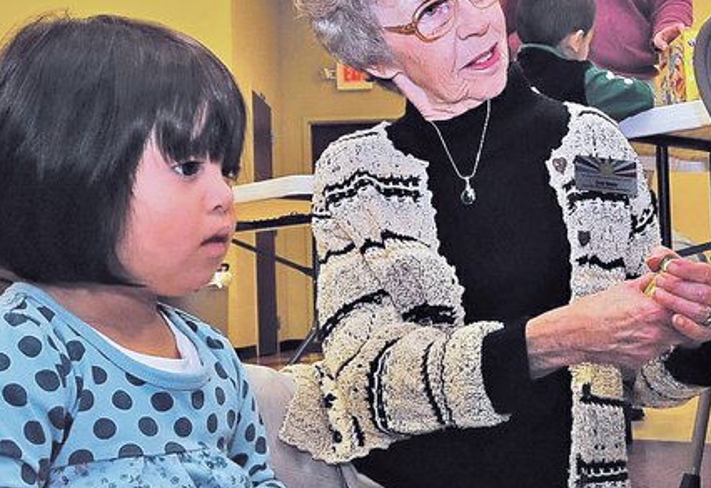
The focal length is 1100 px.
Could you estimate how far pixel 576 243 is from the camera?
1.30m

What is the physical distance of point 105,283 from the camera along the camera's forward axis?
34.3 inches

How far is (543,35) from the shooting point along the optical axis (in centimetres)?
254

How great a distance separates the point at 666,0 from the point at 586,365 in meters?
2.52

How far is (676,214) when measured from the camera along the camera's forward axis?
834 centimetres

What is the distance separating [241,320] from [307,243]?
5.26 feet

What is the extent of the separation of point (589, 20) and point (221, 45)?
195 inches

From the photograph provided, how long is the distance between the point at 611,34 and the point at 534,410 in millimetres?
2582

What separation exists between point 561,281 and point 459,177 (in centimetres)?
18

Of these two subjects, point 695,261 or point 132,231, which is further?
point 695,261

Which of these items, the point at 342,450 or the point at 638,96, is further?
the point at 638,96

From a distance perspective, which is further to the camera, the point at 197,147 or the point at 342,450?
the point at 342,450

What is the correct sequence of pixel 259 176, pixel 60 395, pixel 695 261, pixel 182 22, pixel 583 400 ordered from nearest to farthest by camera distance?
pixel 60 395 < pixel 695 261 < pixel 583 400 < pixel 182 22 < pixel 259 176

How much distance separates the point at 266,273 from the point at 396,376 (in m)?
7.09

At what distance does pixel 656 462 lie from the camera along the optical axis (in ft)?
8.88

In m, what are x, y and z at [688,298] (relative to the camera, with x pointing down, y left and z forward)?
(0.05, -0.31, 1.01)

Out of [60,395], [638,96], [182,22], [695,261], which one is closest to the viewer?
[60,395]

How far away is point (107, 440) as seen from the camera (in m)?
0.84

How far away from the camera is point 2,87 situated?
0.86 metres

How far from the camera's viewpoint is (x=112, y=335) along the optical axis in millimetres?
902

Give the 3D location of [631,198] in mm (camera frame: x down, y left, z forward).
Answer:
(-57, -344, 1351)

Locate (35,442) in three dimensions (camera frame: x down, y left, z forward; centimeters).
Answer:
(14, 22, 80)

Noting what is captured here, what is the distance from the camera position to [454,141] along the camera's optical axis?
4.53 feet
